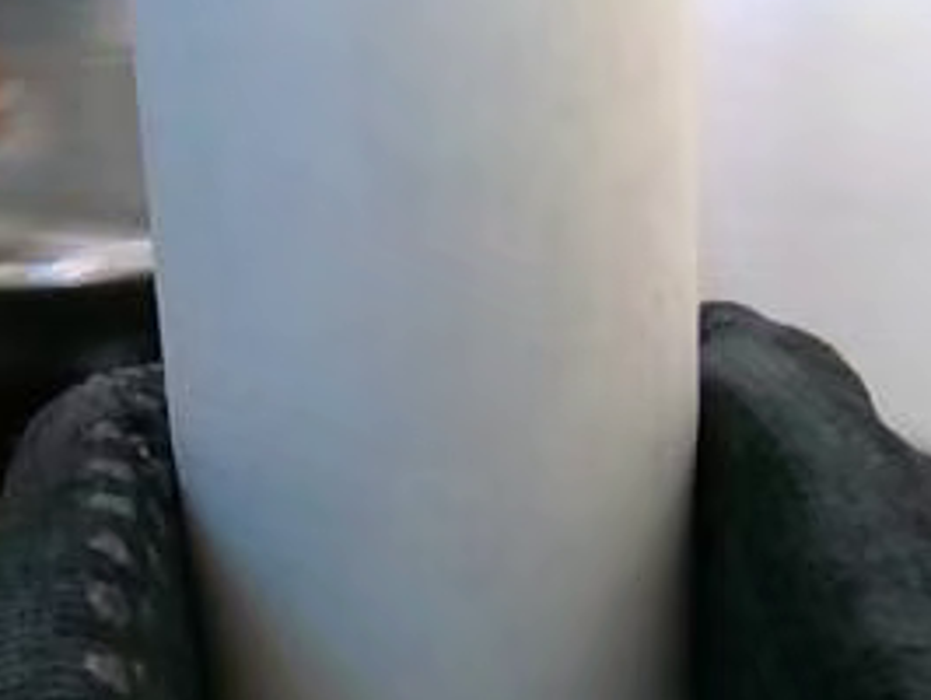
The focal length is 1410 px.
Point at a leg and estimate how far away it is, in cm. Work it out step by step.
Pixel: (411, 274)
Endpoints: (164, 366), (693, 352)
Apparent size = sqrt((693 - 164)^2 + (366 - 352)^2) = 529 px
Physical size: about 2.9 cm
Depth = focal length * physical size / apparent size = 1410 * 2.9 / 529 = 7.7 cm
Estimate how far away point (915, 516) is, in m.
0.068
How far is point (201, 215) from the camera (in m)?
0.075
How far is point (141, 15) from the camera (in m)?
0.075
